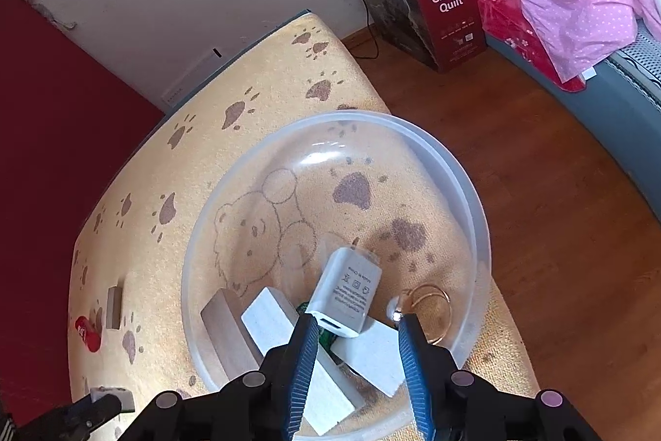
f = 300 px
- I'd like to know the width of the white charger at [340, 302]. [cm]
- Roughly 3.1 cm
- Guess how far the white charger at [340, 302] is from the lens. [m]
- Roughly 0.155 m
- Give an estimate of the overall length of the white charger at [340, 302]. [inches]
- Roughly 1.9 in
